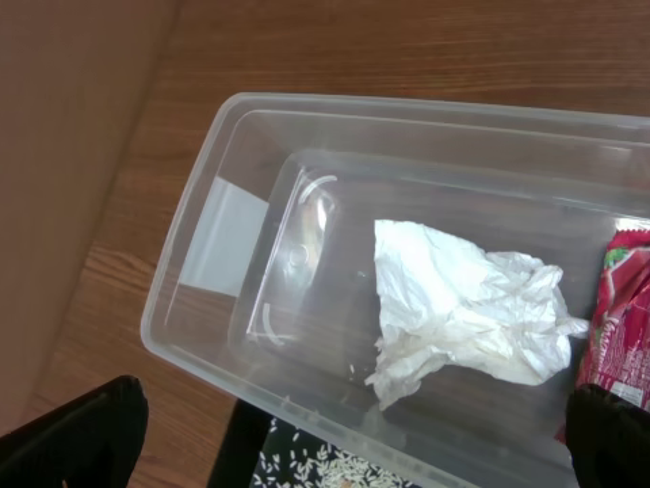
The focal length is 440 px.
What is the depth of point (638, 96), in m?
0.299
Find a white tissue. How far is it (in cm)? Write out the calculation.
Position in the image: (473, 313)
Edges: (381, 314), (586, 326)
Apparent size = sqrt((586 - 381)**2 + (326 - 314)**2) = 205 px
Real size ~ 12.2 cm
Depth = focal length * real size / apparent size = 440 * 12.2 / 205 = 26.2 cm
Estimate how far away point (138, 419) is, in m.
0.093
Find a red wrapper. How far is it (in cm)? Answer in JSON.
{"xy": [645, 255], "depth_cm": 25.4}
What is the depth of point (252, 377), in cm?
32.0
